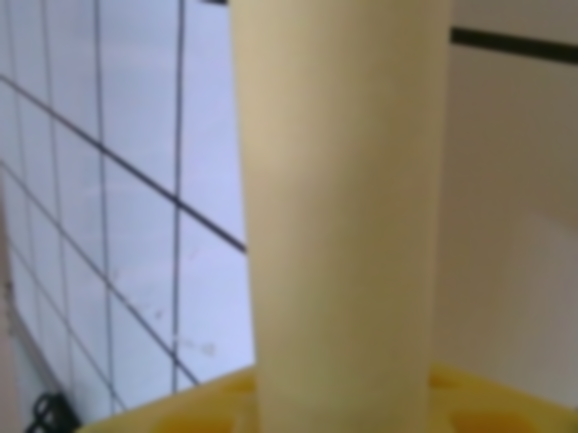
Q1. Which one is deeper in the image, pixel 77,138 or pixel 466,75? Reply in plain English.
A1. I'd go with pixel 77,138.

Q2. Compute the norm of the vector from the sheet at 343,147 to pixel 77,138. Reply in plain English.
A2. The distance is about 35.3 cm.

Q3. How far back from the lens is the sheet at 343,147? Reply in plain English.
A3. Its depth is about 4.5 cm.

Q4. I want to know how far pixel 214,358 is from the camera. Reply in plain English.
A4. Approximately 26.0 cm.

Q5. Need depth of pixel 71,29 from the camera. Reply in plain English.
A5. 33.0 cm from the camera.

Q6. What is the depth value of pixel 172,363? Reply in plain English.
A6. That's 30.3 cm.

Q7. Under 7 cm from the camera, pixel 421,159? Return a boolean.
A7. True

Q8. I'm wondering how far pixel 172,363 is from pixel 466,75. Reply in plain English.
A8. It comes to 24.9 cm.

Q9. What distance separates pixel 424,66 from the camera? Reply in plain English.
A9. 4.4 cm, roughly.

